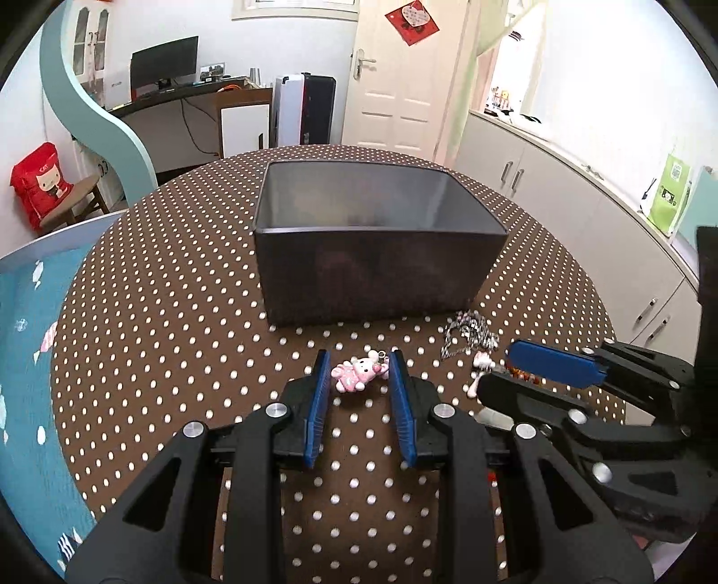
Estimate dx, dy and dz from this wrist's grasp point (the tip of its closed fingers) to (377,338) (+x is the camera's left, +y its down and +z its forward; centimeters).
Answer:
(-1.1, -0.5, 3.4)

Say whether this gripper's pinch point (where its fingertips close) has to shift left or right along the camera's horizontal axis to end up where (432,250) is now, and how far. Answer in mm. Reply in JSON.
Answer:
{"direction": "right", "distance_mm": 37}

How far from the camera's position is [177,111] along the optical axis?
1.352 metres

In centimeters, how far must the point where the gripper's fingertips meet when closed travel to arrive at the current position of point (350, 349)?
2.6

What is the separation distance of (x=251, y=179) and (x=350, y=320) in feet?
0.775

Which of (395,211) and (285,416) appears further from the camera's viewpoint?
(395,211)

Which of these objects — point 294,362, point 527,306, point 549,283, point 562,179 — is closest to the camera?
point 294,362

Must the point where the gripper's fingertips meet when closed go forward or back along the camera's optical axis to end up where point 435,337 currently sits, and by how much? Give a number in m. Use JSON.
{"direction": "forward", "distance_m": 0.039}

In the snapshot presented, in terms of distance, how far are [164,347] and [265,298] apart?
0.075m

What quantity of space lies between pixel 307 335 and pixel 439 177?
15.9 centimetres

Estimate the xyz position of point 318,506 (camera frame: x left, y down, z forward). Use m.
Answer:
(0.018, 0.095, 0.093)

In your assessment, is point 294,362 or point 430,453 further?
point 294,362

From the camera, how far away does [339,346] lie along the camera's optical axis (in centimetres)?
15.7

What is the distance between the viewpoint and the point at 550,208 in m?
0.787

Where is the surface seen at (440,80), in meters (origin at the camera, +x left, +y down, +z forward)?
(-0.643, -1.654, 1.650)

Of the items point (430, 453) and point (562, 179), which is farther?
point (562, 179)

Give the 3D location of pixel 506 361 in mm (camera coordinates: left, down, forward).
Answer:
(-96, 47, 157)

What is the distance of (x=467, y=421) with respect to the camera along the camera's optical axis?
70 millimetres

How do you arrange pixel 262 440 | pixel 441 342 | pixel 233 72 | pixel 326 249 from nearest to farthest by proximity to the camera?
pixel 262 440, pixel 326 249, pixel 441 342, pixel 233 72

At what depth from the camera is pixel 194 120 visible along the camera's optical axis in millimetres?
1460

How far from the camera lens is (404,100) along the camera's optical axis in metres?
1.746

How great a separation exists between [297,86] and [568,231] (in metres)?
1.502

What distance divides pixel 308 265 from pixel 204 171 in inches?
11.84

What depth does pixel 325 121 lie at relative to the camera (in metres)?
1.439

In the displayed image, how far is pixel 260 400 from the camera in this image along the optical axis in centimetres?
12.6

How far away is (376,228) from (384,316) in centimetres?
6.7

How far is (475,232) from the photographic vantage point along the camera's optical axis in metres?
0.135
